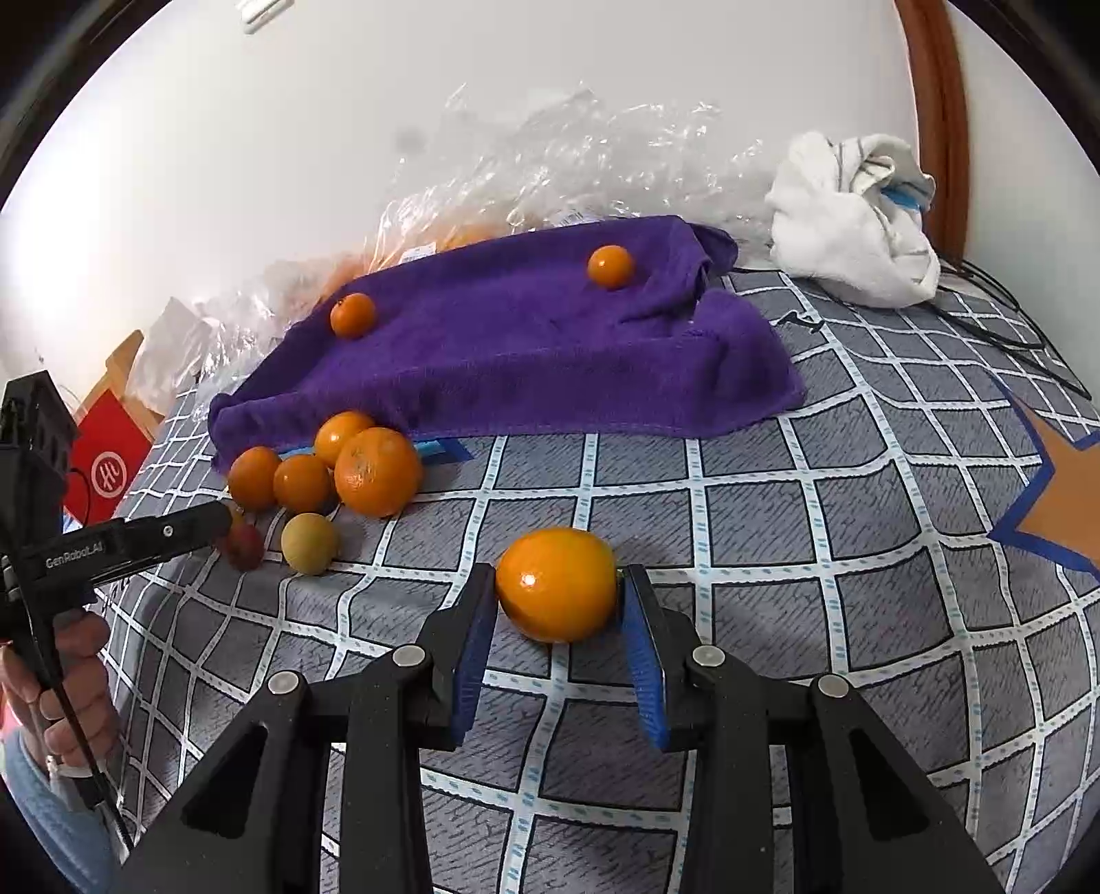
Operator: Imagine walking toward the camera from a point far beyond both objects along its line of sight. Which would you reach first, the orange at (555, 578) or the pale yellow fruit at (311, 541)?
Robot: the pale yellow fruit
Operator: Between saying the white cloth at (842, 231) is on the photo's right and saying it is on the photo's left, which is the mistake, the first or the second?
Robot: the second
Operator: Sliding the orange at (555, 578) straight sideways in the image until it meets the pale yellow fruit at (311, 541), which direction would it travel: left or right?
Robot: left
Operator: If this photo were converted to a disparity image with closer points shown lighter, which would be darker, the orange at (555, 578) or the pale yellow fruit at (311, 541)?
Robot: the pale yellow fruit
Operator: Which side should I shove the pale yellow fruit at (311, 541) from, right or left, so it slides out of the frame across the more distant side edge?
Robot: left
